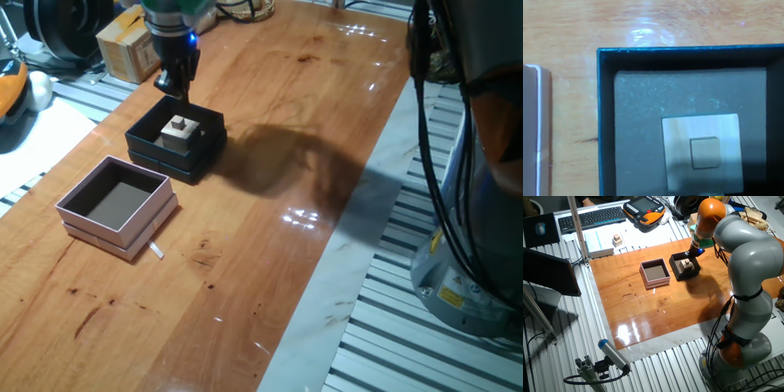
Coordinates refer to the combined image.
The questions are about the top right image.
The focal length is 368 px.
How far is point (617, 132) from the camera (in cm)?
34.2
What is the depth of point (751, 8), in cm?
34.5
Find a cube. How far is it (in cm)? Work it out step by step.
Location: (704, 153)
Edges: (704, 138), (706, 167)
Apparent size = sqrt((706 - 704)**2 + (167 - 138)**2) = 29 px
Physical size ~ 2.2 cm
Distance = focal length * physical size / apparent size = 368 * 2.2 / 29 = 27.9 cm
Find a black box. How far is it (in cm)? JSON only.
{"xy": [783, 132], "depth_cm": 29.6}
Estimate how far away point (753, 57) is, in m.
0.308
